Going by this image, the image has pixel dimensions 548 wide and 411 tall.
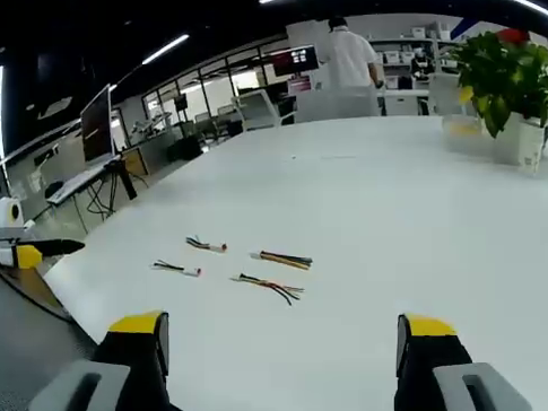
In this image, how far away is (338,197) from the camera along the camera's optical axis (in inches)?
15.78

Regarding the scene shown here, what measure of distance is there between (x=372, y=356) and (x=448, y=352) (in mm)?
114

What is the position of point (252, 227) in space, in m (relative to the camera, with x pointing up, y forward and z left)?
(-0.035, 0.374, 0.034)

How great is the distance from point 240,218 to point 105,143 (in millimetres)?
589

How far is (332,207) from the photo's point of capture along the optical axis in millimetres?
373

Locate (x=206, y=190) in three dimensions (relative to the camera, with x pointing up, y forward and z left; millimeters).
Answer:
(39, 586, 171)

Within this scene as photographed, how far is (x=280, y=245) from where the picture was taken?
31.7 centimetres

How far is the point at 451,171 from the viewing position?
1.276ft

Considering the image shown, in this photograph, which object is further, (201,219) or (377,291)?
(201,219)

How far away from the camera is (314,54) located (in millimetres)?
2837

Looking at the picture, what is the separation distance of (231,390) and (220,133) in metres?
5.364

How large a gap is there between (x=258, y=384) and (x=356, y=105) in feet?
4.214

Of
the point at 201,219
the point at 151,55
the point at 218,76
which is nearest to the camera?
the point at 201,219

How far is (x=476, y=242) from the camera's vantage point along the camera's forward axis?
0.711ft

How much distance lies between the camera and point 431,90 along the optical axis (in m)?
1.958

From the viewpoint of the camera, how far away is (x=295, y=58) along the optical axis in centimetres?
292.3

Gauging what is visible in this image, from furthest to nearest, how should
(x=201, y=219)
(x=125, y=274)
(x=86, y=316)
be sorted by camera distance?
(x=201, y=219)
(x=125, y=274)
(x=86, y=316)

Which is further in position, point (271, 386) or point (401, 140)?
point (401, 140)

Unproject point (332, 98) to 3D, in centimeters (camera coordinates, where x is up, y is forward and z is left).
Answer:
(59.1, 119.9, -32.1)

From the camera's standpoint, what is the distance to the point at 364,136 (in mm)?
728

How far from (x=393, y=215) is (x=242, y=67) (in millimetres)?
5951

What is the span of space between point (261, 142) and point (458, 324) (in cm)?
90.3

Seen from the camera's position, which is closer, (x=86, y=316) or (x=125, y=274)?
(x=86, y=316)
